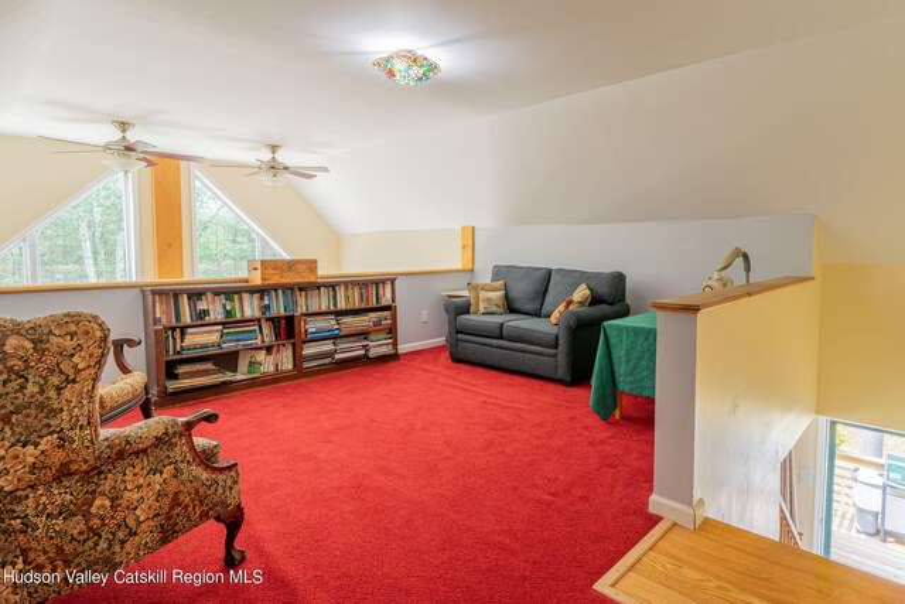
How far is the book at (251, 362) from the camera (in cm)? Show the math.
Edge pixels: (237, 361), (265, 361)
Physical size ≈ 22.4 cm
Size in the image = 265 - 237 = 28 px
Focal length ≈ 500 px
Depth = focal length · physical size / size in the image = 500 · 22.4 / 28 = 400.0 cm
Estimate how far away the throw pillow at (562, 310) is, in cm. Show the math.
Edge pixels: (574, 296), (551, 323)
Physical size ≈ 30.8 cm
Size in the image = √((574 - 551)² + (323 - 296)²) = 35 px
Depth = focal length · physical size / size in the image = 500 · 30.8 / 35 = 440.0 cm
